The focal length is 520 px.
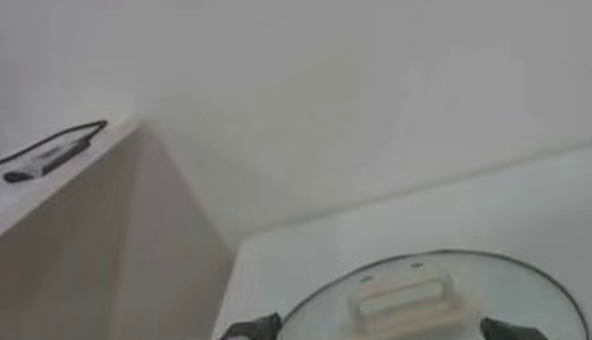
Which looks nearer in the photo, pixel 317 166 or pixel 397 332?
pixel 397 332

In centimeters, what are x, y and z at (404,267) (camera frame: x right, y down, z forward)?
(11.6, 10.3, 53.4)

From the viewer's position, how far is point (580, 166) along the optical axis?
24.25 inches

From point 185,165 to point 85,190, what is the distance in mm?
147

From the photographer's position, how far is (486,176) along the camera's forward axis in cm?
67.3

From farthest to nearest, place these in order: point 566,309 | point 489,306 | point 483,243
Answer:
point 483,243
point 489,306
point 566,309

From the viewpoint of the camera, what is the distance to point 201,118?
0.706 m

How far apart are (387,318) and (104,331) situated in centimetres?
57.3

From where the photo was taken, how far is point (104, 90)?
70.5 cm

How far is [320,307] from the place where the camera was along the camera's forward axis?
20.32 inches

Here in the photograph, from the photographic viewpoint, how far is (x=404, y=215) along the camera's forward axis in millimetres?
650

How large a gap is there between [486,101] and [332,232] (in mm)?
267

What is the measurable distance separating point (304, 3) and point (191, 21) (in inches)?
5.54

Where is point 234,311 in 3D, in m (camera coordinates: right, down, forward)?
(-0.067, 0.155, 0.571)

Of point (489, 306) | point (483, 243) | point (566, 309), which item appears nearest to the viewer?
point (566, 309)

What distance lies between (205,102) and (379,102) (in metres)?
0.227

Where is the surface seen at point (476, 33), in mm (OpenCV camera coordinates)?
(228, -172, 635)

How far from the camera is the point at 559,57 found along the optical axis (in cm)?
63.5

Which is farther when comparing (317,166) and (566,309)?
(317,166)

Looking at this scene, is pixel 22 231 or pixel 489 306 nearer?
pixel 489 306

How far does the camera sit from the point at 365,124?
687 millimetres

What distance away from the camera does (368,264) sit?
567 millimetres

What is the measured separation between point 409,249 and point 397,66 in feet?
0.785
